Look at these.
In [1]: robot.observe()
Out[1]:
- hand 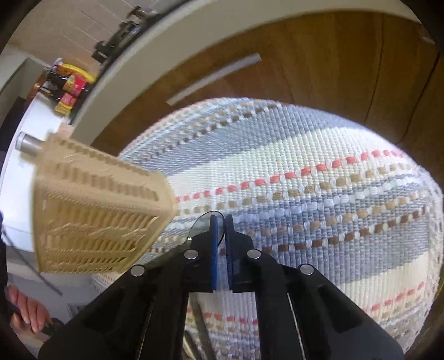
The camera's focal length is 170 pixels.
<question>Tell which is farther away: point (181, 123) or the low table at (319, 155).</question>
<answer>Point (181, 123)</answer>
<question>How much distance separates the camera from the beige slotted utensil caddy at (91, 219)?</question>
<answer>10.2 cm</answer>
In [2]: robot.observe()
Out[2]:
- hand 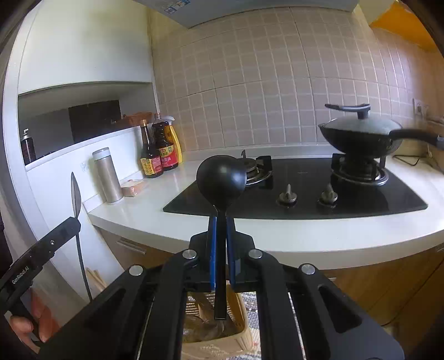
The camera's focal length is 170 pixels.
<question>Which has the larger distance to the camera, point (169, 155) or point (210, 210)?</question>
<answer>Point (169, 155)</answer>
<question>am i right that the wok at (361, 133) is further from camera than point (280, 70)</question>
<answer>No</answer>
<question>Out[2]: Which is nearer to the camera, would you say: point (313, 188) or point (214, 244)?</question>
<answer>Point (214, 244)</answer>
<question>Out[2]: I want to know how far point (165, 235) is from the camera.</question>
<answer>32.7 cm</answer>
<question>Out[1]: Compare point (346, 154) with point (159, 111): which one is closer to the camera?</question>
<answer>Point (346, 154)</answer>
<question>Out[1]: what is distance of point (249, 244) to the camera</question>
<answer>8.9 cm</answer>
